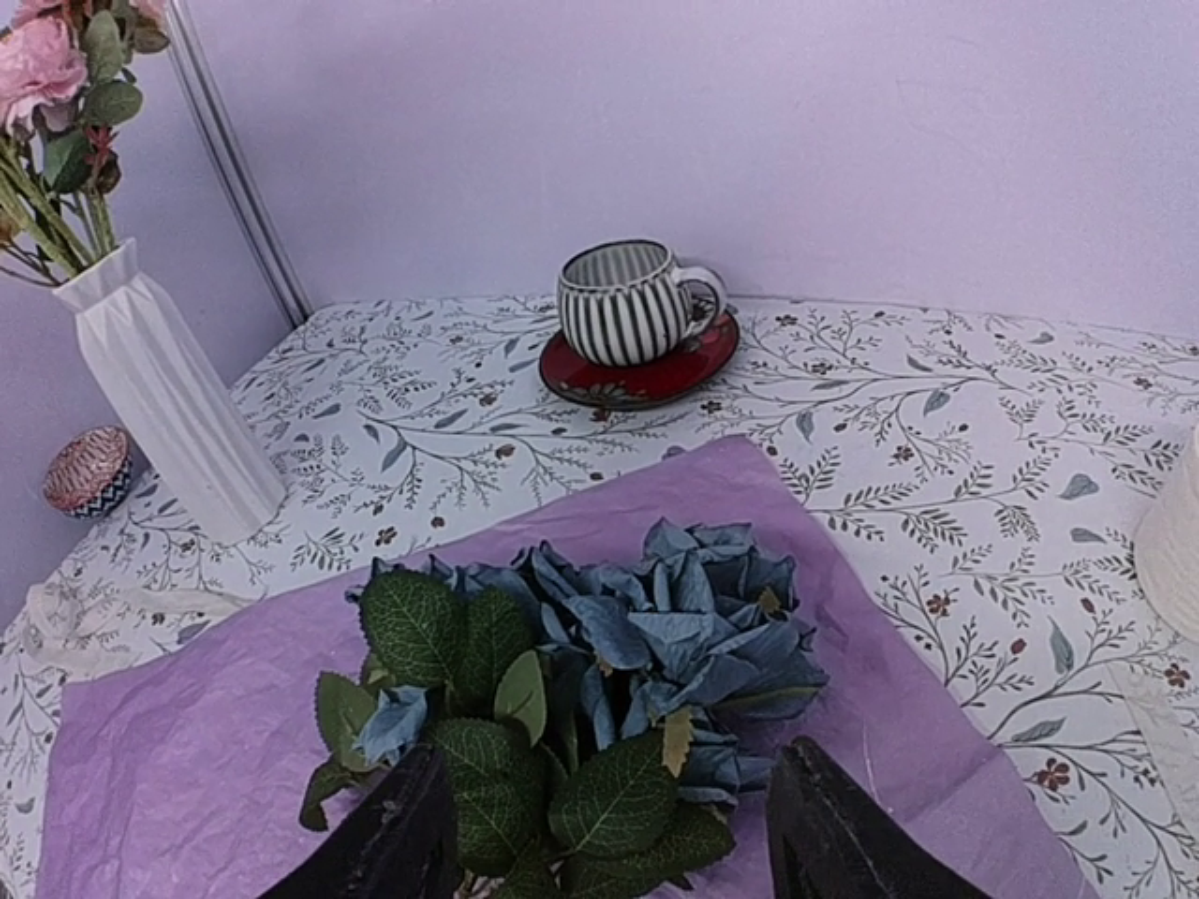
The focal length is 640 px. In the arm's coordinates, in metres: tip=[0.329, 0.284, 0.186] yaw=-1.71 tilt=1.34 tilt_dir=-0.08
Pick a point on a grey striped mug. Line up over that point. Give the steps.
Grey striped mug: pixel (626, 308)
Spot straight below the gripper: below the image
Offset right in the image ≈ -0.005 m
Offset up in the image ≈ 0.363 m
Image right, in the arm's axes = (cos(yaw), sin(yaw)) = (cos(-1.71), sin(-1.71)) = (-0.139, -0.990)
Image up, in the arm's axes = (-sin(yaw), cos(yaw)) = (0.990, -0.139)
Move = offset right * image right + offset up * image up = -0.005 * (-0.139, -0.990) + 0.363 * (0.990, -0.139) = (0.360, -0.046) m
Target = tip + move = (0.329, 0.284) + (0.360, -0.046) = (0.689, 0.238) m
Length of the move = sqrt(0.360^2 + (-0.046)^2) = 0.363 m
Already lined up (within 0.02 m)? 0.363 >= 0.02, so no
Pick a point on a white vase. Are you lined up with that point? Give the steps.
White vase: pixel (156, 375)
Spot straight below the gripper: below the image
Offset right in the image ≈ -0.313 m
Offset up in the image ≈ 0.270 m
Image right, in the arm's axes = (cos(yaw), sin(yaw)) = (cos(-1.71), sin(-1.71)) = (-0.139, -0.990)
Image up, in the arm's axes = (-sin(yaw), cos(yaw)) = (0.990, -0.139)
Move = offset right * image right + offset up * image up = -0.313 * (-0.139, -0.990) + 0.270 * (0.990, -0.139) = (0.311, 0.272) m
Target = tip + move = (0.329, 0.284) + (0.311, 0.272) = (0.640, 0.556) m
Length of the move = sqrt(0.311^2 + 0.272^2) = 0.413 m
Lined up (within 0.02 m)? 0.413 >= 0.02, so no
